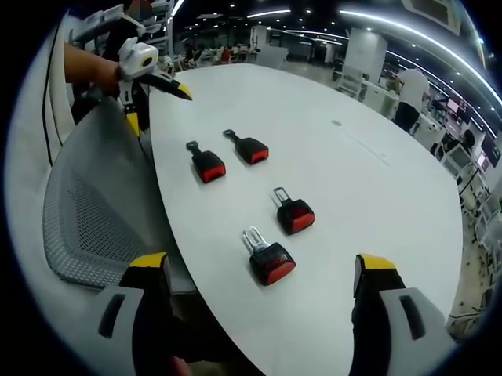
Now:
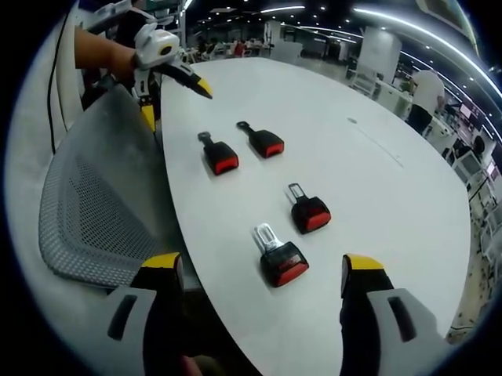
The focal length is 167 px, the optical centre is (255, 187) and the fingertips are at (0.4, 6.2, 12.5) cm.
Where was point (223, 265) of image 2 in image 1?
[216, 268]
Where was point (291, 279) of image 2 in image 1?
[280, 277]
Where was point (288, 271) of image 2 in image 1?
[276, 270]
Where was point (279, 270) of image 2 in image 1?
[268, 269]
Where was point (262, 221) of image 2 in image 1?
[250, 224]
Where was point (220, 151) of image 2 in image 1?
[207, 160]
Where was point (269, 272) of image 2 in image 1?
[258, 271]
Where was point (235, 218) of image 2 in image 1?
[224, 223]
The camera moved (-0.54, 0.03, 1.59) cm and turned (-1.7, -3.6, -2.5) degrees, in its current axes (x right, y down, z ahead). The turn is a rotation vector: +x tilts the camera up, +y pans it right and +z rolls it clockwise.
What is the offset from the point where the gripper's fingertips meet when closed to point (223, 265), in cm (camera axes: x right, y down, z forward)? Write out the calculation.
In image 1: (216, 268)
Lens distortion: small
With the camera's turn undone = (216, 268) rotated by (1.7, 3.6, 2.5) degrees = (224, 259)
Parallax in y = 259 - 265 = -6 px, too small to triangulate
Depth by eye: about 20.7 cm
Right of the camera: about -4.4 cm
Down from the camera: about 10.7 cm
From the fingertips = (right, down, depth) - fingertips = (-4.4, 10.7, 20.7) - (0.4, 6.2, 12.5) = (-4.8, 4.5, 8.2) cm
Is that point where the fingertips would close? no
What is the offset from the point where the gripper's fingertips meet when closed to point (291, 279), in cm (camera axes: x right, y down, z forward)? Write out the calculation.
In image 1: (280, 277)
Lens distortion: too large to triangulate
Depth by eye: about 18.9 cm
Right of the camera: about 4.6 cm
Down from the camera: about 11.9 cm
From the fingertips = (right, down, depth) - fingertips = (4.6, 11.9, 18.9) - (0.4, 6.2, 12.5) = (4.2, 5.7, 6.4) cm
Is that point where the fingertips would close? no
